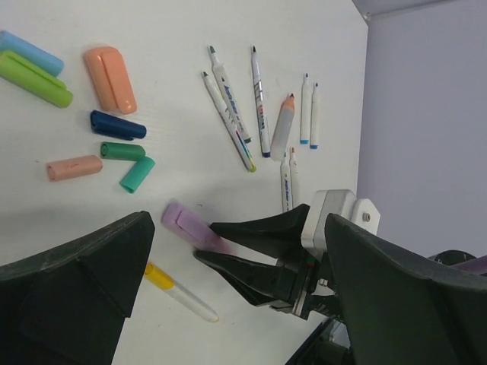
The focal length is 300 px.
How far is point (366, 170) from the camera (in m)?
0.819
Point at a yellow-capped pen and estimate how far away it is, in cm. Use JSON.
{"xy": [153, 273], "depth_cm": 25.2}
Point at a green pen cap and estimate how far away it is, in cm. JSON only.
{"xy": [17, 70], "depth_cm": 16.1}
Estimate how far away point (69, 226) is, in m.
0.200
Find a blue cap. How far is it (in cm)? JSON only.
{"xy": [105, 125], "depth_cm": 20.4}
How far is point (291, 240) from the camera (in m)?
0.255
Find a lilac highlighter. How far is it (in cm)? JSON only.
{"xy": [178, 220], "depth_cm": 26.4}
